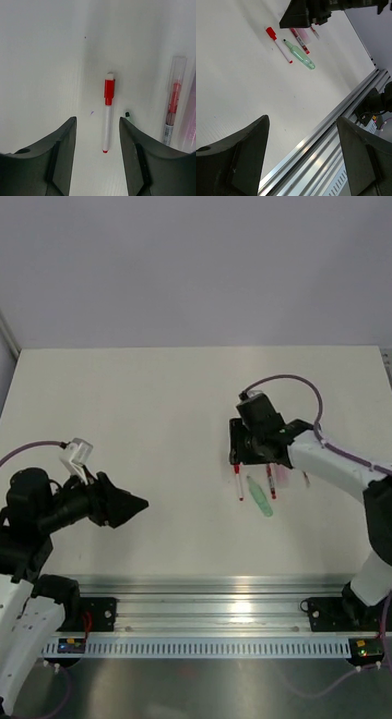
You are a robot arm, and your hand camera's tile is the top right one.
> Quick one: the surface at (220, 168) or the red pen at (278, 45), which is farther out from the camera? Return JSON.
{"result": "red pen at (278, 45)"}
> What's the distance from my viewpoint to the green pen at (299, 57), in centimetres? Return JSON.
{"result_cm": 44.7}
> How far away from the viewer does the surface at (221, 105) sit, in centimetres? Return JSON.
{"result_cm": 31.0}
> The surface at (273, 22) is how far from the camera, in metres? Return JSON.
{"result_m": 0.442}
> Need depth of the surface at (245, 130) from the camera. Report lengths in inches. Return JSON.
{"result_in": 4.2}
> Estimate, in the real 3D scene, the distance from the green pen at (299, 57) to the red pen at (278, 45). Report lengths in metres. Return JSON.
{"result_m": 0.065}
